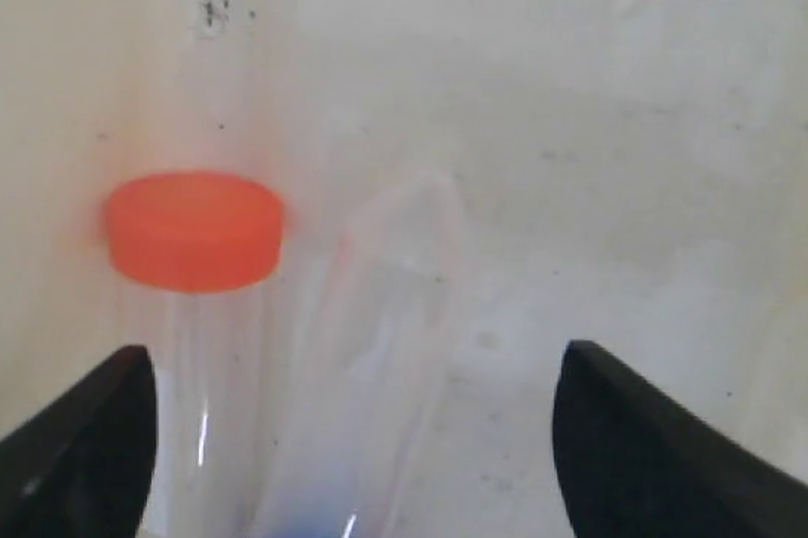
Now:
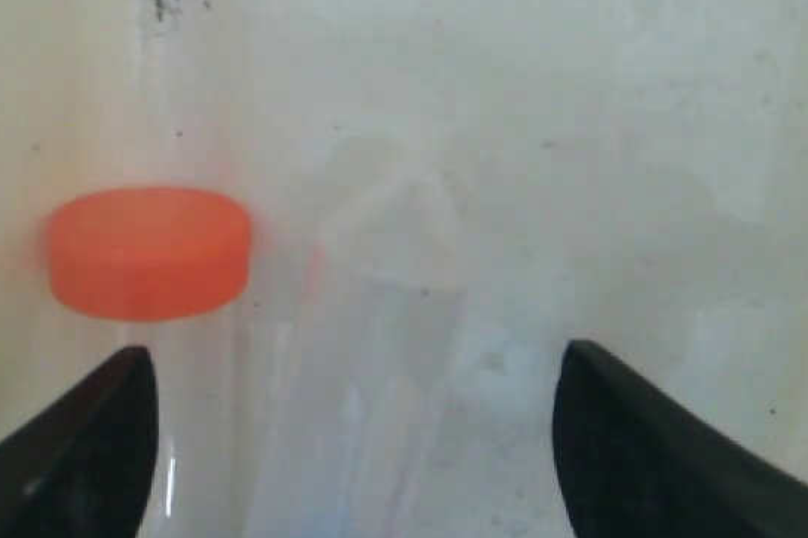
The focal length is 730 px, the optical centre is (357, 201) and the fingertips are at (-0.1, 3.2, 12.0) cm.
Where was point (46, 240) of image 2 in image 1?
[107, 216]
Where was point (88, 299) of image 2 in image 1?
[141, 270]
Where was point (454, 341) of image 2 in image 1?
[456, 321]
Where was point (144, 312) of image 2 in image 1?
[188, 285]
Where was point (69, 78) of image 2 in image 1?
[129, 73]
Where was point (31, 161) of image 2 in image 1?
[97, 147]
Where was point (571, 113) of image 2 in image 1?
[570, 128]
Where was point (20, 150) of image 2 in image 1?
[86, 138]
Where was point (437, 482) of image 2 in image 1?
[436, 442]
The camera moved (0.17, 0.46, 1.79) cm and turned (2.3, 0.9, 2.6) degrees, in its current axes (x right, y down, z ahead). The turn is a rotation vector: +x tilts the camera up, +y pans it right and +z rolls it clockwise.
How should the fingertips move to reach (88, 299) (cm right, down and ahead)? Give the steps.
Same point in image 1: (141, 270)
Lens distortion: small
Corrected for the turn = (141, 270) rotated by (-2.3, -0.9, -2.6) degrees = (131, 310)
Shift in x = 131 - 88 = 43 px
Pixels from centre = 131 - 357 = -226 px
Depth = (focal length * move right - pixels from centre * move ahead) / shift = (730 * 0.17 - (-226) * 1.79) / 43 = (124.1 - (-404.54)) / 43 = 528.64 / 43 = 12.3 cm
Right of the camera = (x - centre x) * depth / focal length = (88 - 357) * 12.3 / 730 = -4.5 cm
Down from the camera = (y - centre y) * depth / focal length = (299 - 201) * 12.3 / 730 = 1.7 cm
Offset = (right, down, depth) - fingertips = (-4.5, 1.7, 12.3) - (-0.1, 3.2, 12.0) = (-4.4, -1.5, 0.3) cm
Is that point where the fingertips would close? maybe
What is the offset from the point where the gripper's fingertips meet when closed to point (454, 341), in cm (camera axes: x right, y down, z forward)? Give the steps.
Same point in image 1: (456, 321)
Lens distortion: small
Corrected for the turn = (456, 321) rotated by (-2.3, -0.9, -2.6) degrees = (451, 347)
Shift in y = 347 - 341 = 6 px, too small to triangulate
Depth by eye: about 13.5 cm
Right of the camera = (x - centre x) * depth / focal length = (454 - 357) * 13.5 / 730 = 1.8 cm
Down from the camera = (y - centre y) * depth / focal length = (341 - 201) * 13.5 / 730 = 2.6 cm
Offset = (right, down, depth) - fingertips = (1.8, 2.6, 13.5) - (-0.1, 3.2, 12.0) = (1.9, -0.6, 1.5) cm
Is that point where the fingertips would close? no
